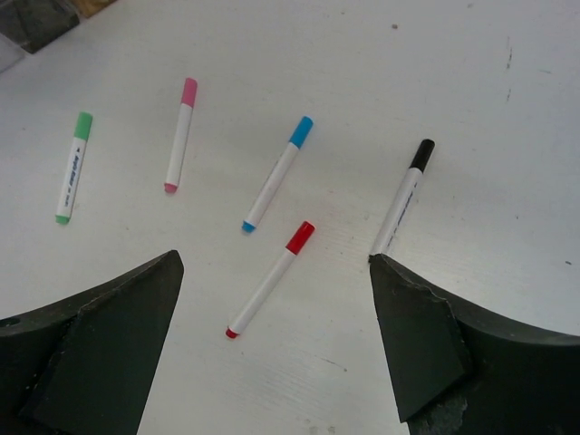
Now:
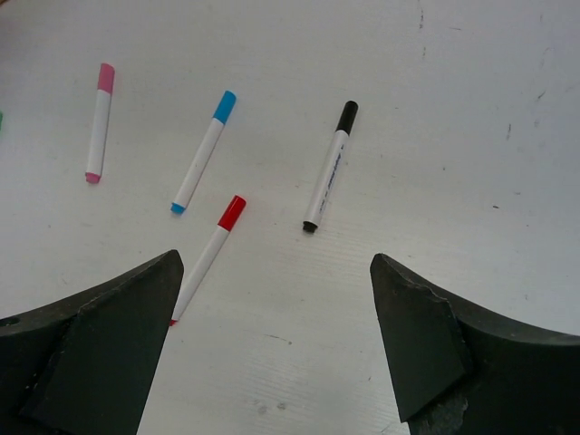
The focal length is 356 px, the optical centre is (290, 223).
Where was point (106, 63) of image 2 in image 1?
[191, 78]
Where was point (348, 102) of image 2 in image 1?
[425, 140]
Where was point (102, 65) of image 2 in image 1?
[187, 80]
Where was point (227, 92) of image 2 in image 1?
[304, 118]
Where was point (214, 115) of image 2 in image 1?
[290, 139]
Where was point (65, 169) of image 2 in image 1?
[145, 177]
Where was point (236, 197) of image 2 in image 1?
[305, 222]
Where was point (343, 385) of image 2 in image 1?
[393, 418]
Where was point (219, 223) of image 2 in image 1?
[287, 246]
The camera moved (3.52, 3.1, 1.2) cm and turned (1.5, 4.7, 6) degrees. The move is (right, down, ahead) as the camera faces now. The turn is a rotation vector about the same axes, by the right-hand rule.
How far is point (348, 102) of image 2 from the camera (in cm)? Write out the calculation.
In image 1: (425, 140)
Lens distortion: small
With the camera's turn undone = (425, 140) rotated by (-1.5, -4.7, -6) degrees = (383, 140)
Shift in y = 140 − 102 = 38 px
Pixels from centre = 140 − 223 = -83 px
Depth = (focal length × move down − pixels from centre × move ahead) ÷ shift = (356 × 3.1 − (-83) × 1.2) ÷ 38 = (1103.6 − (-99.6)) ÷ 38 = 1203.2 ÷ 38 = 31.7 cm
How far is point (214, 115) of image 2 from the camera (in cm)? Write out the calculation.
In image 1: (290, 139)
Lens distortion: small
With the camera's turn undone = (290, 139) rotated by (-1.5, -4.7, -6) degrees = (253, 150)
Shift in x = 253 − 214 = 39 px
Pixels from centre = 253 − 290 = -37 px
Depth = (focal length × move right − pixels from centre × move ahead) ÷ shift = (356 × 3.52 − (-37) × 1.2) ÷ 39 = (1253.12 − (-44.4)) ÷ 39 = 1297.52 ÷ 39 = 33.3 cm
